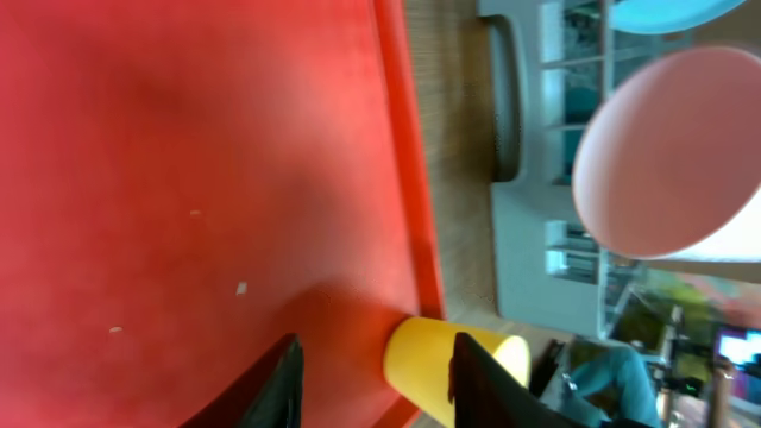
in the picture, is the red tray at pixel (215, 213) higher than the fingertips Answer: Yes.
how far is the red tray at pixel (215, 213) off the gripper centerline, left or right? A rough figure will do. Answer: The horizontal offset in the image from the tool tip to the red tray at pixel (215, 213) is 8 cm left.
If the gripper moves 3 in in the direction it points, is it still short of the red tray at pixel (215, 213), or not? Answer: yes
